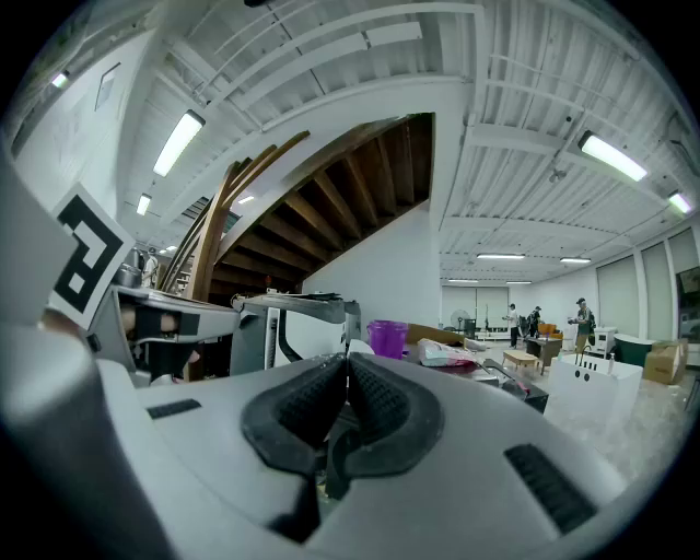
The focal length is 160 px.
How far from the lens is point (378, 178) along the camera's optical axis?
1416 mm

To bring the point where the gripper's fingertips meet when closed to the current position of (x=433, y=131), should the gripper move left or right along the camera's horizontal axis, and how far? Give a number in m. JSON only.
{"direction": "right", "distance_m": 0.692}

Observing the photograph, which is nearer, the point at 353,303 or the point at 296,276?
the point at 353,303

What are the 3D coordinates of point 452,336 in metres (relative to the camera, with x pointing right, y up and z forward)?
(0.918, -0.553, 1.285)

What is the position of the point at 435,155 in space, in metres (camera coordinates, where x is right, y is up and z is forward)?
(0.759, 1.043, 1.168)

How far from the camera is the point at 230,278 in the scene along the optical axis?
62.26 inches

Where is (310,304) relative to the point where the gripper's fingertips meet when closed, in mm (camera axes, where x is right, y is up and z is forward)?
(-210, -113, 782)

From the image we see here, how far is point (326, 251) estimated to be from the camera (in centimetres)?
217.4

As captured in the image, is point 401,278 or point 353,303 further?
point 401,278

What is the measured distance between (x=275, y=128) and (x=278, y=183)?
508mm

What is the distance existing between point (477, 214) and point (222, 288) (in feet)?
12.33

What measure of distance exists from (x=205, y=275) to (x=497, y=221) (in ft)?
13.09

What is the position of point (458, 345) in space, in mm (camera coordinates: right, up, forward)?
(964, -623, 1235)

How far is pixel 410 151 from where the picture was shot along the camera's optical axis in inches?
47.27

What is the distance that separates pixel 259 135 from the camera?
1073 mm

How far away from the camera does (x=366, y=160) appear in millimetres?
1212

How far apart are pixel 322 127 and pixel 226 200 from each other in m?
1.05

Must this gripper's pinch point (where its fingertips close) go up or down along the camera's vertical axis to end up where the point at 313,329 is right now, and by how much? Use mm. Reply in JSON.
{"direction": "down", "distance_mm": 233}

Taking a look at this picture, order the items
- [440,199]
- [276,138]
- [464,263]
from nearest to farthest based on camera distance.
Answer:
1. [276,138]
2. [440,199]
3. [464,263]

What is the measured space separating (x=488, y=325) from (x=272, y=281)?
19.504ft

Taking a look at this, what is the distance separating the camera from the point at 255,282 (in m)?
1.90

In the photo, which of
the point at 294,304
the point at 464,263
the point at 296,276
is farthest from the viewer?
the point at 464,263

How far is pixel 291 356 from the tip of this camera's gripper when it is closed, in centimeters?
81.9

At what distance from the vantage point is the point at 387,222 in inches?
80.49

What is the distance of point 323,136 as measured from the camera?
1089 millimetres

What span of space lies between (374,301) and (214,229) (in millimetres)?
1902

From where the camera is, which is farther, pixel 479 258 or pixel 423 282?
pixel 479 258
